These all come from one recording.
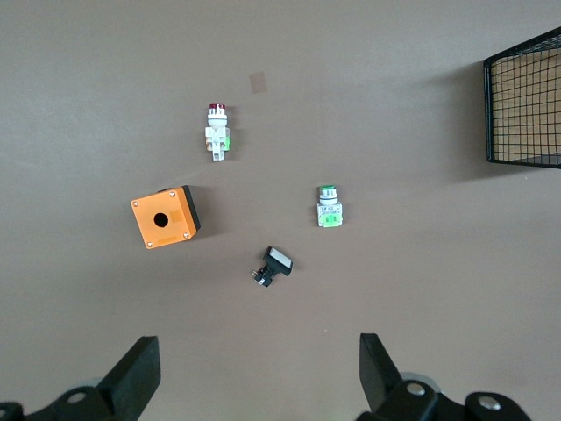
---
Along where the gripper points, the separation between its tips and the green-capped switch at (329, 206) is 37.5 cm.
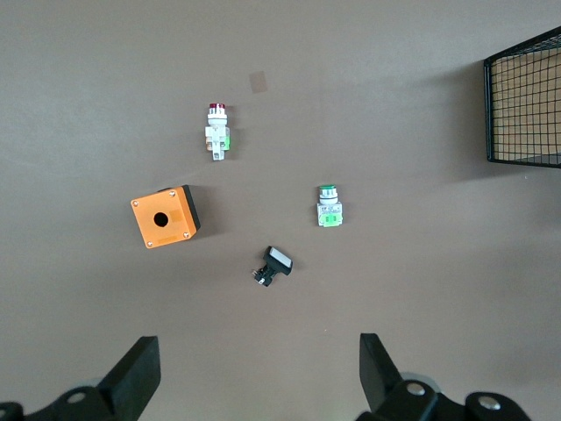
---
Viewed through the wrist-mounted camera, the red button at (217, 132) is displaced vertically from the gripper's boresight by 15.4 cm up.
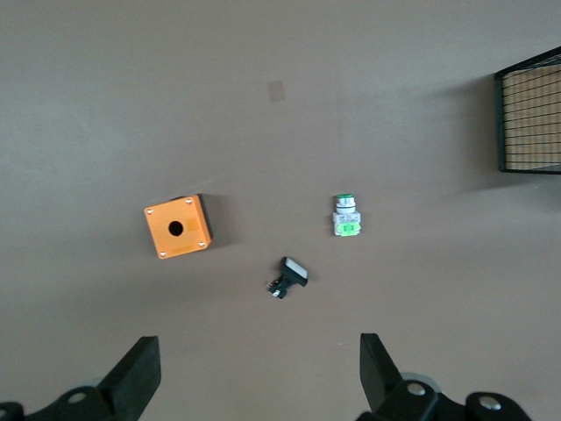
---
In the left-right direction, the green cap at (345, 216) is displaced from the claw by 10.7 cm right.
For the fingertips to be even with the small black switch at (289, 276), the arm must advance 36.4 cm.
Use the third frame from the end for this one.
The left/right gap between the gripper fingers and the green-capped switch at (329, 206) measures 8.2 cm right.
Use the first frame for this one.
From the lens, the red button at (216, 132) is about 50.3 cm away.
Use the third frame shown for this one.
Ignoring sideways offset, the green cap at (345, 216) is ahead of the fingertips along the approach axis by 36.7 cm.
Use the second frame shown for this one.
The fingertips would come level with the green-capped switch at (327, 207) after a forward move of 37.5 cm.
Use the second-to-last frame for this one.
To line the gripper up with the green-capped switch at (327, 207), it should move 7.9 cm right and 4.0 cm up.
